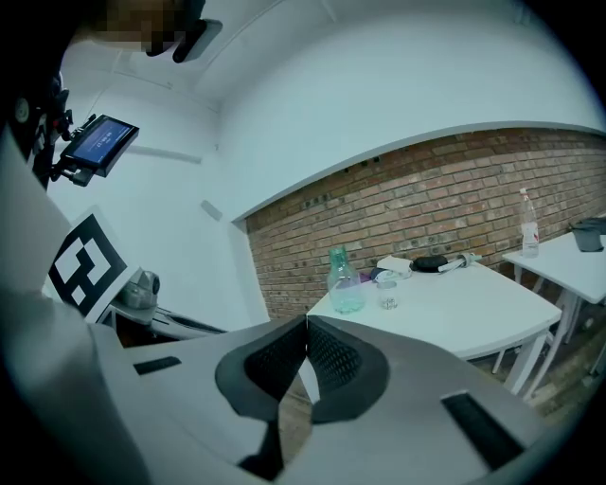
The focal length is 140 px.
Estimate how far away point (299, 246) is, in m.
1.050
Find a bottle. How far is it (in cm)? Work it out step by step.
Pixel: (344, 278)
Endpoints: (327, 283), (359, 277)
Size in pixels = √((359 - 327)² + (283 - 277)²) = 33 px
True size ≈ 11.3 cm
Depth = focal length · true size / size in pixels = 140 · 11.3 / 33 = 47.9 cm
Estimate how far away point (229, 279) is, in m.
1.168
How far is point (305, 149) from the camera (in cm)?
78.1
